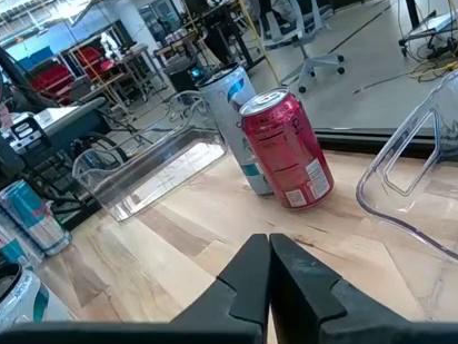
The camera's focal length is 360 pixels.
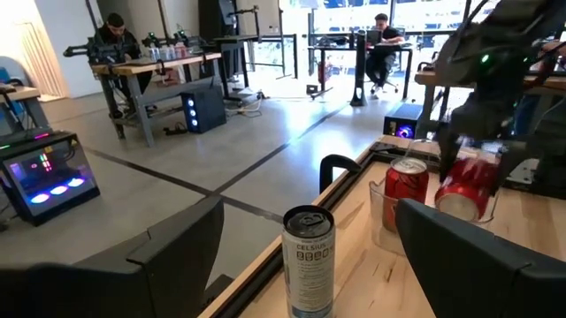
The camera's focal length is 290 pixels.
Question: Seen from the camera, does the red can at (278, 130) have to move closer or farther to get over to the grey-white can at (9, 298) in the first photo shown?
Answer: closer

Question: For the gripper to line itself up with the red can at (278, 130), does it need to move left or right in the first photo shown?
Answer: right

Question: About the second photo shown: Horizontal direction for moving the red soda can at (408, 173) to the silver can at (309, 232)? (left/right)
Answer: left

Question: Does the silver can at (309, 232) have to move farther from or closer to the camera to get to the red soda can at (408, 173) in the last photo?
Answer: farther

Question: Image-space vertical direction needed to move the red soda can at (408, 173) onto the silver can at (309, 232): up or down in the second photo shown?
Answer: down

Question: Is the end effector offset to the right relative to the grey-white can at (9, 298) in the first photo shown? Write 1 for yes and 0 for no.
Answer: 1

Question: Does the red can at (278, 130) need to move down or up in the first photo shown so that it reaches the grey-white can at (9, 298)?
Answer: down

